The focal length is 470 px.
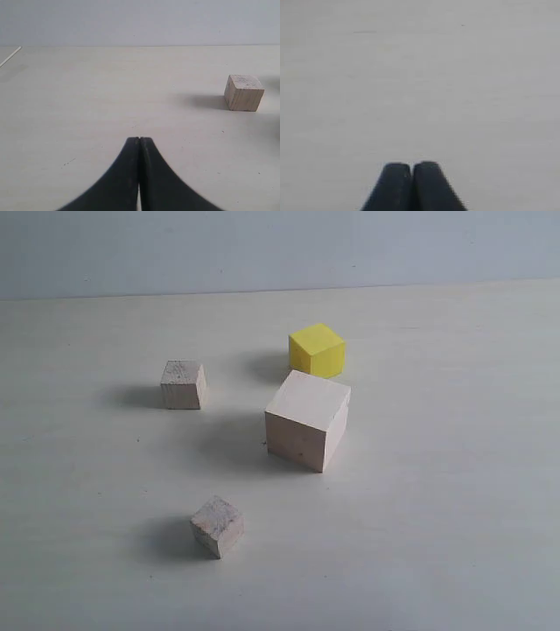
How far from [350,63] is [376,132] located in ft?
0.404

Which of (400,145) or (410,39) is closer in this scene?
(400,145)

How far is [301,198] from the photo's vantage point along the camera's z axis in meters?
0.367

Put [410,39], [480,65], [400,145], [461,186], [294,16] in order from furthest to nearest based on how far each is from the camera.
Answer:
[294,16] > [410,39] > [480,65] > [400,145] > [461,186]

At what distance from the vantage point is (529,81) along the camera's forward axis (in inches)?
18.54

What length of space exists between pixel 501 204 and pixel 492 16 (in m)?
0.293

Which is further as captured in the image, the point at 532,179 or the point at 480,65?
the point at 480,65

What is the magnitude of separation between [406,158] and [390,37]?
0.674ft

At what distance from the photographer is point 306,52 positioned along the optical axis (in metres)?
0.537

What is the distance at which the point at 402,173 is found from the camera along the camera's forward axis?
110 millimetres

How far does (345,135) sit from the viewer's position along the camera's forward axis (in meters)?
0.421

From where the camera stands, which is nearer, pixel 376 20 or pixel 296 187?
pixel 296 187

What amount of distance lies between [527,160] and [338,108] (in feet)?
0.590

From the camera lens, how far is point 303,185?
0.378 metres

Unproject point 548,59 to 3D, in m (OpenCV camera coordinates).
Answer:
(0.133, -0.048, 0.500)

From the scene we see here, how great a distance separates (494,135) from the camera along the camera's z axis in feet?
1.351

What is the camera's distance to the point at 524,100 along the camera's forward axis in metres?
0.448

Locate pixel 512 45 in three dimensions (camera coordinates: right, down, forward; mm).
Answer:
(102, -66, 527)

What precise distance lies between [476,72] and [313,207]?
0.716ft

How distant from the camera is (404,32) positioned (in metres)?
0.564

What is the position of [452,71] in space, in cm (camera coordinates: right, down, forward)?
(3.4, -3.6, 49.3)

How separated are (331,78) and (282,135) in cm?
9.4

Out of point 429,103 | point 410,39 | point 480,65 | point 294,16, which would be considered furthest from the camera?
point 294,16
